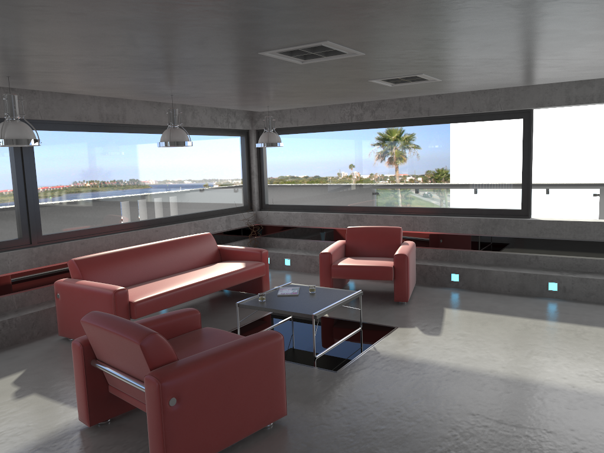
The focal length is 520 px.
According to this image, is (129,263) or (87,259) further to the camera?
(129,263)

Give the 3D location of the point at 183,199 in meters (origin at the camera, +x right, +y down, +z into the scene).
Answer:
(-1.89, -0.44, 8.33)

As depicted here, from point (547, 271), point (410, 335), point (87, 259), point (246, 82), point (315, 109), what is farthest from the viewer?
point (315, 109)

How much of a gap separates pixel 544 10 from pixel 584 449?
8.77 ft

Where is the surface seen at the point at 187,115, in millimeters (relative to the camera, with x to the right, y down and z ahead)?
(-1783, -1728, 8129)

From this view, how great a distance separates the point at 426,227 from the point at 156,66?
5095 mm

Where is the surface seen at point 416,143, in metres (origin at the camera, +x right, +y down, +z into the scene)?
(1.77, -1.29, 8.08)

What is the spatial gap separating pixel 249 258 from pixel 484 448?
448 centimetres

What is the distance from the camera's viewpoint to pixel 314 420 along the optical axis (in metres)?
3.80

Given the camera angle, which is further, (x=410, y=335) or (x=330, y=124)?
(x=330, y=124)

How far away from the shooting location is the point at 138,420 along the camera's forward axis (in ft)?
12.8

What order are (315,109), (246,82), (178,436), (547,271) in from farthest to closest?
(315,109) > (547,271) > (246,82) > (178,436)

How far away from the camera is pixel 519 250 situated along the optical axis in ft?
23.9

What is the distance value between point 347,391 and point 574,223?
437 cm

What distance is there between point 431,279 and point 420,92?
2753 millimetres

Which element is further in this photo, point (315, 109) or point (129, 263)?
point (315, 109)

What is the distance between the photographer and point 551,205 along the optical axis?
363 inches

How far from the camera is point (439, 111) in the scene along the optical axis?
7640 mm

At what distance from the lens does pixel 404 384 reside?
4359mm

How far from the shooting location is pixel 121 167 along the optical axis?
7.31 m

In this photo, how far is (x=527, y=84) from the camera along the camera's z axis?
5.92 metres

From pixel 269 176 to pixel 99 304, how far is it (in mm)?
4913

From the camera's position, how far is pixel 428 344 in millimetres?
5247
